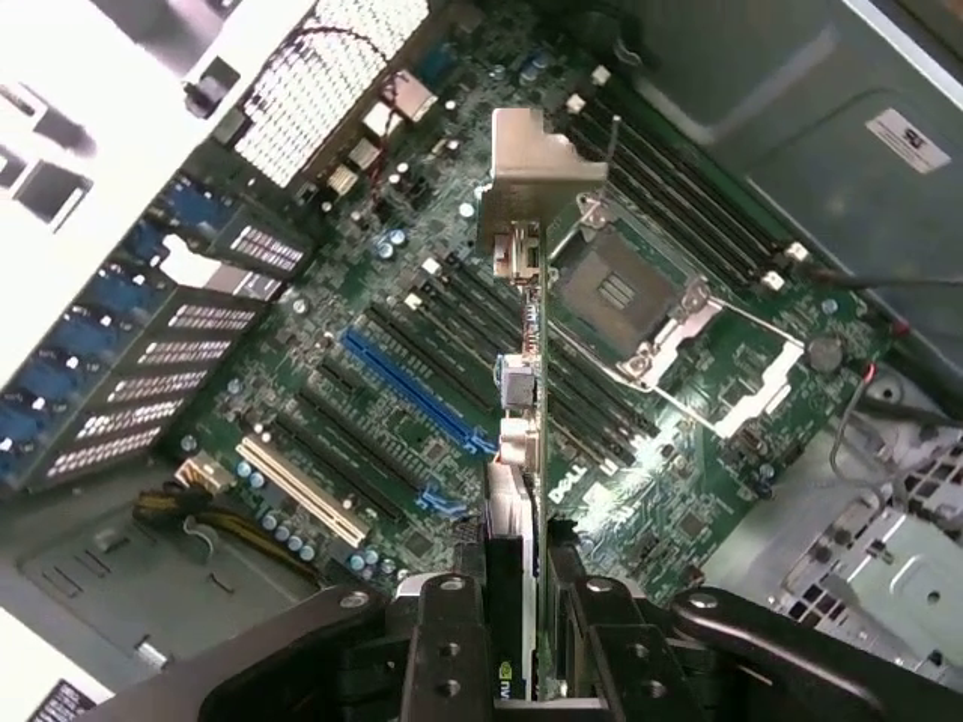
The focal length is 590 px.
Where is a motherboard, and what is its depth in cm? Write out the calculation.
Location: (349, 421)
Opposite edges: (325, 215), (730, 530)
Size in the image = sqrt((730 - 325)**2 + (530 - 215)**2) = 513 px
True size ~ 29.2 cm
Distance = focal length * true size / size in the image = 590 * 29.2 / 513 = 33.6 cm
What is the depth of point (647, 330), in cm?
33.2
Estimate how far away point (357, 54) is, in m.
0.258
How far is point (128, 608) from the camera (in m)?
0.229
